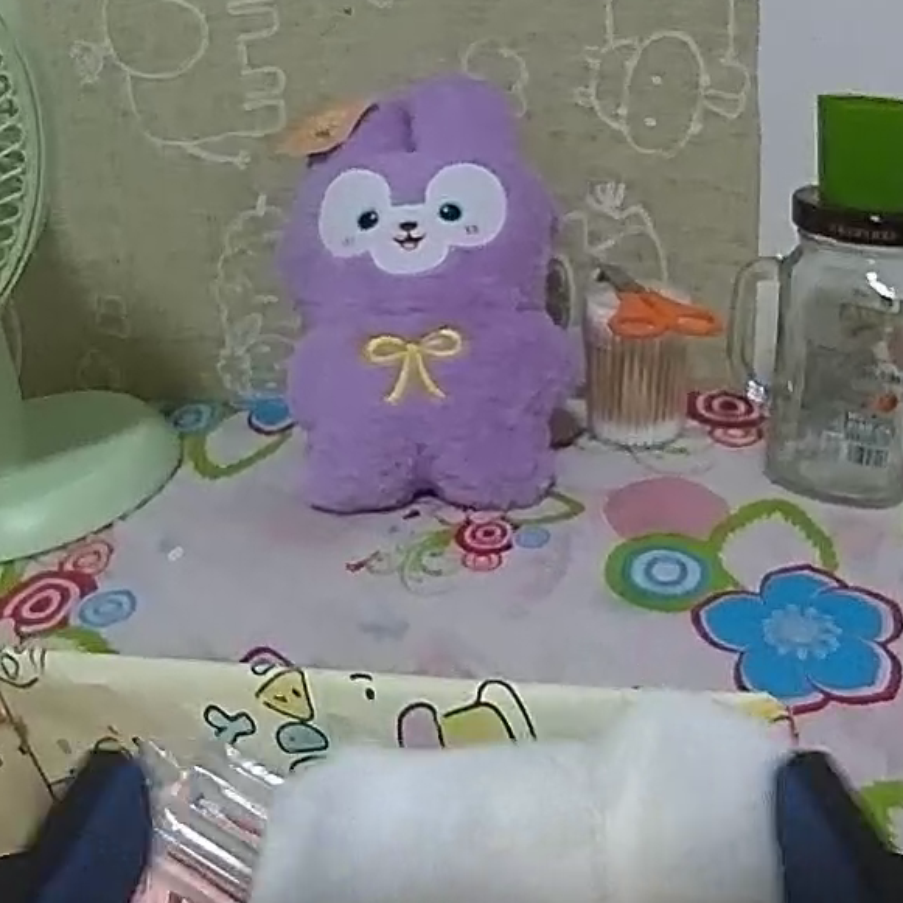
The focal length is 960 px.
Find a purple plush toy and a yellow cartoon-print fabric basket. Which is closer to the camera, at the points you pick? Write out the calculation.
Purple plush toy: at (426, 319), depth: about 42.7 cm
Yellow cartoon-print fabric basket: at (403, 693), depth: about 19.6 cm
Depths: 19.6 < 42.7
Closer: yellow cartoon-print fabric basket
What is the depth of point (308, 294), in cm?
45.5
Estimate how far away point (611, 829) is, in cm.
11.6
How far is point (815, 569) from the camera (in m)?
0.388
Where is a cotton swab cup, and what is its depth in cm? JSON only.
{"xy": [639, 381], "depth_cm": 47.7}
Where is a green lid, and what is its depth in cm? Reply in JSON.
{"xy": [874, 151], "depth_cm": 35.6}
